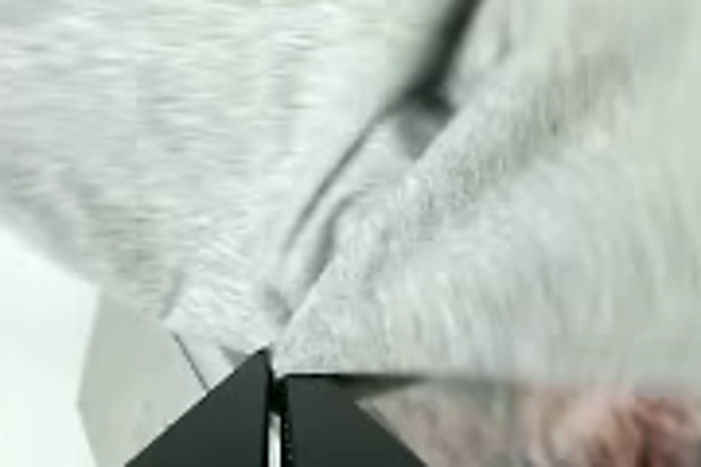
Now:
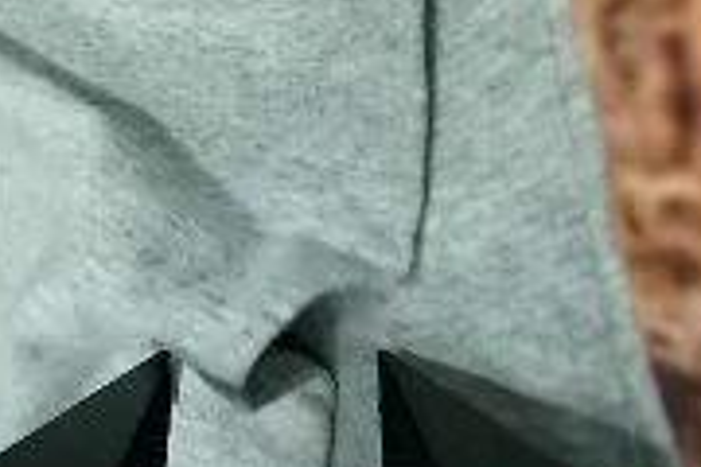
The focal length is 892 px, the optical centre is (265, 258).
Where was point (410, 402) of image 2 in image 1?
on the gripper
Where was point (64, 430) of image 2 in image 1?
on the gripper
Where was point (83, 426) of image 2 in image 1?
on the gripper
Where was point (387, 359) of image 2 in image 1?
on the gripper
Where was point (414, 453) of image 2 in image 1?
on the gripper
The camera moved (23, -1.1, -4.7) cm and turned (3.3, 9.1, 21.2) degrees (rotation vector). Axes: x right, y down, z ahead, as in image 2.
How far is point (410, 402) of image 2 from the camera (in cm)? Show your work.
In image 1: it moves with the camera, so can't triangulate
Depth by eye: about 16.9 cm
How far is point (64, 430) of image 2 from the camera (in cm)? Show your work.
In image 1: it moves with the camera, so can't triangulate
Depth by eye: about 15.1 cm
